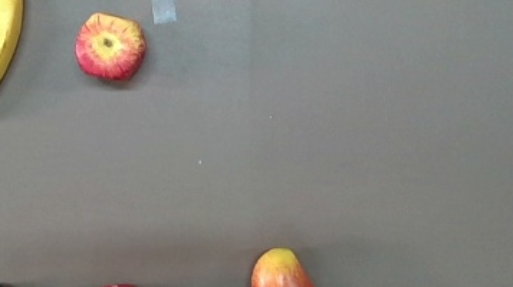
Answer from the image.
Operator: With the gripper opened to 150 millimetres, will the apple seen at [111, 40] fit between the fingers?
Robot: Yes.
